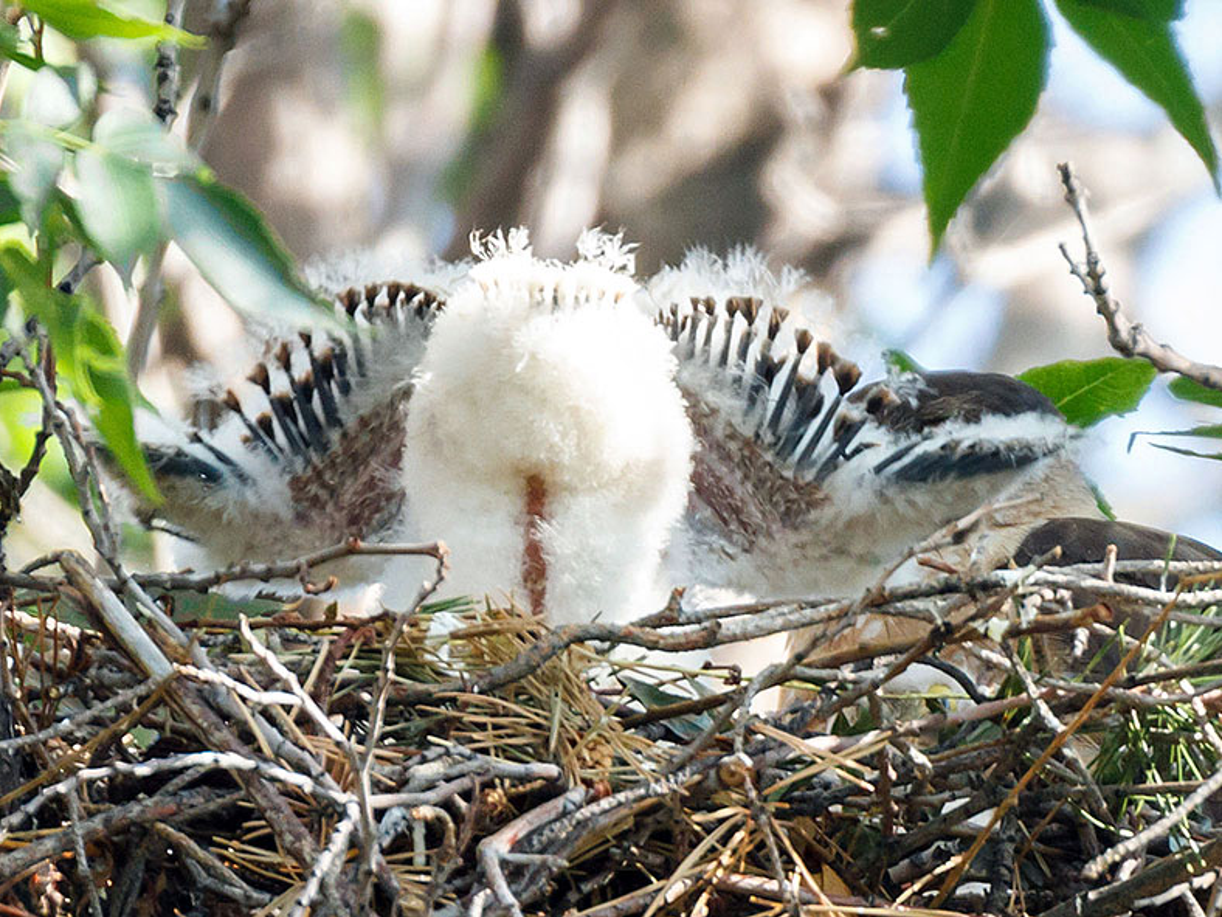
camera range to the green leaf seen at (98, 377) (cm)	80.0
